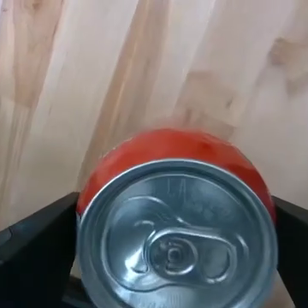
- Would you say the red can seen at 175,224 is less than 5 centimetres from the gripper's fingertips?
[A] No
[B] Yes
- B
